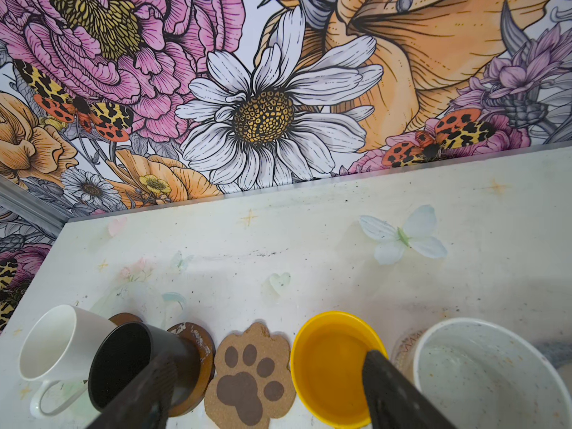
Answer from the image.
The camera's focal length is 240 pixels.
Prompt: How far away from the viewer does the spot at pixel (315, 63) sit? Answer in a sentence.
Response: The spot at pixel (315, 63) appears at a camera distance of 0.32 m.

Prompt: How far is the speckled cup @ (482, 371) from me, looking through this camera? Answer in a sentence.
Response: The scene depth at the speckled cup @ (482, 371) is 0.25 m.

Prompt: Is the spot at pixel (358, 294) more than 0.55 m from where the picture was taken? True or false?
Response: false

Prompt: Where along the depth axis is the spot at pixel (63, 127), counting from the camera? Answer in a sentence.
Response: The camera sees the spot at pixel (63, 127) at a depth of 0.40 m.

Prompt: Is the separation between the spot at pixel (119, 330) and the camera under 0.1 m? True or false?
Response: false

Prompt: Measure the straight-line distance from the speckled cup @ (482, 371) to the spot at pixel (63, 127). Answer in a sentence.
Response: Between the speckled cup @ (482, 371) and the spot at pixel (63, 127), the distance is 0.67 m.

Prompt: What is the depth separation between the spot at pixel (92, 95) and the spot at pixel (62, 200), the farther of the two? Answer in a sentence.
Response: The depth of the spot at pixel (62, 200) minus the depth of the spot at pixel (92, 95) comes out to 0.21 m.

